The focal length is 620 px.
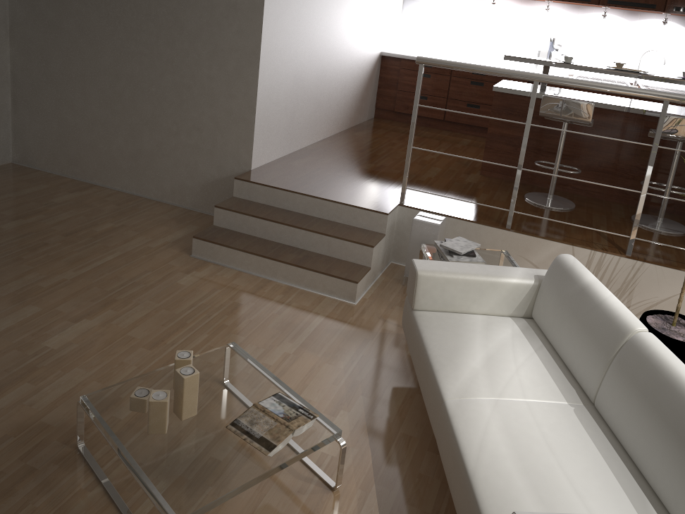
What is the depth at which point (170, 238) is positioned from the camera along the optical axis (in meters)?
4.52

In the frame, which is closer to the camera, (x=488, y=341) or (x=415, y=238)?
(x=488, y=341)

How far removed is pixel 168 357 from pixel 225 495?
3.97ft

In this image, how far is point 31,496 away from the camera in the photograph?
236 centimetres

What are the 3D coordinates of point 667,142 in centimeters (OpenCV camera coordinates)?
(255, -90, 477)

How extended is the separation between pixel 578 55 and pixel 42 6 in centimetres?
559

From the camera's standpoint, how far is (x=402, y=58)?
272 inches

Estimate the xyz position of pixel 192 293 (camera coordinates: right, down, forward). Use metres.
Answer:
(-0.91, 0.21, 3.82)

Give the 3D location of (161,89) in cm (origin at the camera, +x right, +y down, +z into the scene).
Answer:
(-145, -133, 482)

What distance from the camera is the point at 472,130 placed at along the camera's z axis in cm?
698

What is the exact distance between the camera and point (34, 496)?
7.75ft

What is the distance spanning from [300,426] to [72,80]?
406cm

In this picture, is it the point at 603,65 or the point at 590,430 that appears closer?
the point at 590,430

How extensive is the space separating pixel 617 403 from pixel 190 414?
1581mm

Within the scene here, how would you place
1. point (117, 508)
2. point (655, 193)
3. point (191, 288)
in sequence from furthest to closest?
point (655, 193)
point (191, 288)
point (117, 508)

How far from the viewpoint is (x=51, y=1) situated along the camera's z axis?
4.92m

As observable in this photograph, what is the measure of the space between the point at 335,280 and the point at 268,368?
882mm

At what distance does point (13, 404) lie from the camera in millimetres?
2769

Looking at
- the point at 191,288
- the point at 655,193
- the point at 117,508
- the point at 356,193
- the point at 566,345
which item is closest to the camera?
the point at 117,508

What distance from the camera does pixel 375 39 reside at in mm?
6708

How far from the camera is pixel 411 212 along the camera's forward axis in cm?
439

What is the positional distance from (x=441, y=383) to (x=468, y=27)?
571 centimetres

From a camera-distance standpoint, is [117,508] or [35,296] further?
[35,296]
